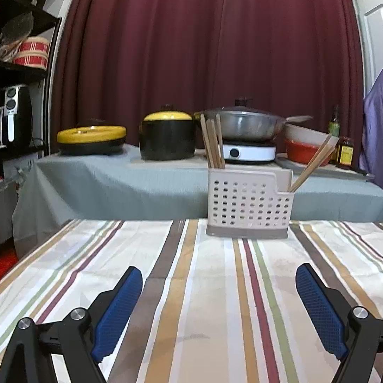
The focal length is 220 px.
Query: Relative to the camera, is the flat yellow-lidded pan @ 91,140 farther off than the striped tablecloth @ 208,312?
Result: yes
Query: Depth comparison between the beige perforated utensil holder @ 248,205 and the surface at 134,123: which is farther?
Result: the surface at 134,123
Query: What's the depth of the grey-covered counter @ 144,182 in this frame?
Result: 63 centimeters
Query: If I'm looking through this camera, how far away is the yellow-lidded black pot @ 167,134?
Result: 71 centimeters
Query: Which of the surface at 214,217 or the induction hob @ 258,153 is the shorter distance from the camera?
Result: the surface at 214,217
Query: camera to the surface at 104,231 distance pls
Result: 48 centimeters
